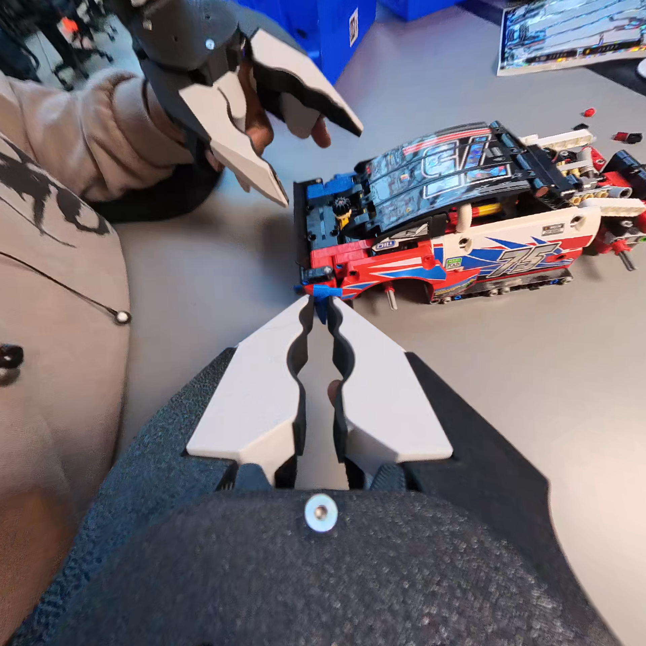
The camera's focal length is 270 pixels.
1. i need the depth for the sticker sheet near column 573, row 35
31.2cm
2. Depth reading at the small blue pin near column 321, row 297?
14.4cm
3. How long would a straight line from the small blue pin near column 321, row 297 to the sticker sheet near column 573, row 35 be?
46.1cm
4. Tell me how far into the scene pixel column 249, row 228 sits, measured from the camera.
29.0cm
